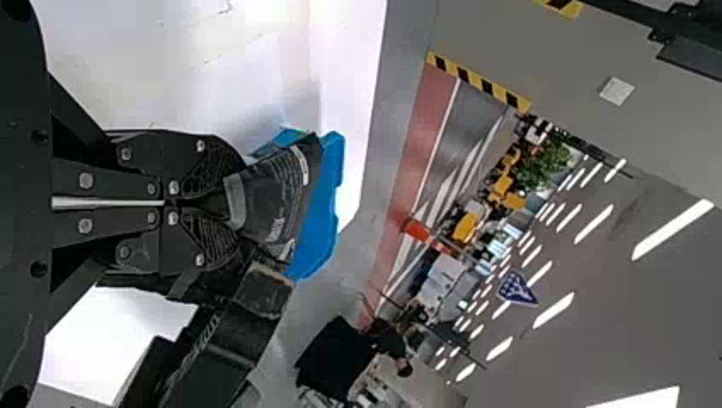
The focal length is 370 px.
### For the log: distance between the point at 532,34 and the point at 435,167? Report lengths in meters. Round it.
~2.6 meters

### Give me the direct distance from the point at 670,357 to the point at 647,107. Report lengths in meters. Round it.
~2.4 meters

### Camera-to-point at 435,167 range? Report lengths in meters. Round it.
~4.6 meters

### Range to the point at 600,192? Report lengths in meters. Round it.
~7.0 meters

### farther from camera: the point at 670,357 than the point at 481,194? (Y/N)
N

